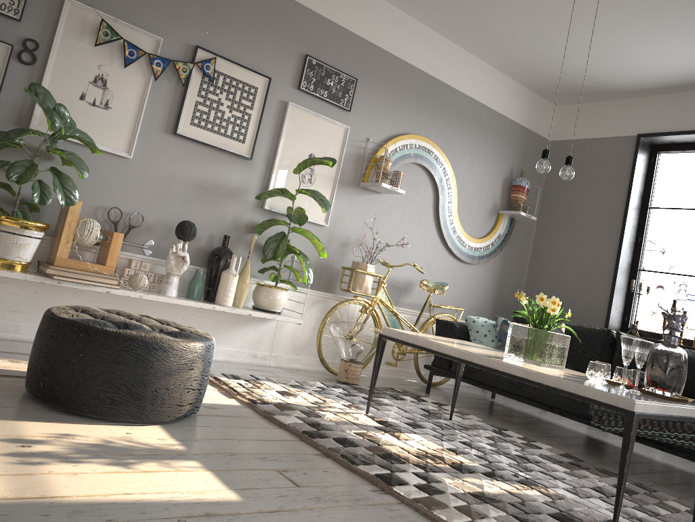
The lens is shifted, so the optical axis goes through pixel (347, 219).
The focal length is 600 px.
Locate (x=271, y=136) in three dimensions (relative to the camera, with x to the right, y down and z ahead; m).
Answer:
(-0.55, -0.60, 4.32)

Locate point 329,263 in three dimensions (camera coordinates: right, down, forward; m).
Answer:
(-0.14, 0.34, 4.68)

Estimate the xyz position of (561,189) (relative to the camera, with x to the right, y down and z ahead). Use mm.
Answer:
(2177, -304, 6104)

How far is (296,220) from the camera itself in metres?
4.05

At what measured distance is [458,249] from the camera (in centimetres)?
551

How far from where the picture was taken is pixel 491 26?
4.92 meters

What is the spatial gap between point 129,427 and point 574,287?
15.1 feet

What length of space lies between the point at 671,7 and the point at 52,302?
4418mm

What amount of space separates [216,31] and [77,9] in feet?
2.89

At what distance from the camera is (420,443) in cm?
294

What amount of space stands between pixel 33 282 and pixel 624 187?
4.92m

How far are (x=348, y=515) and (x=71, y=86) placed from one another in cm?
283

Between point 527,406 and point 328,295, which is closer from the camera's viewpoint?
point 328,295

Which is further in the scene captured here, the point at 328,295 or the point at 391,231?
the point at 391,231

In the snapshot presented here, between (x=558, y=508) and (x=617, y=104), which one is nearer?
(x=558, y=508)

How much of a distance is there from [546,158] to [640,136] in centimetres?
299

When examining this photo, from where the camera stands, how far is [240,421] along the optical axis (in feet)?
8.82

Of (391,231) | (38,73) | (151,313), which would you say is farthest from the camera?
(391,231)

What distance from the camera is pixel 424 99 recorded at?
17.1 feet

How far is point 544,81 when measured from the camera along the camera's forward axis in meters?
5.81

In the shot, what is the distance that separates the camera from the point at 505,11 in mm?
4630

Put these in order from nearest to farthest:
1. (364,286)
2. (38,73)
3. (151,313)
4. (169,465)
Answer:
(169,465)
(38,73)
(151,313)
(364,286)

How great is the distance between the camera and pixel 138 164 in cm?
376
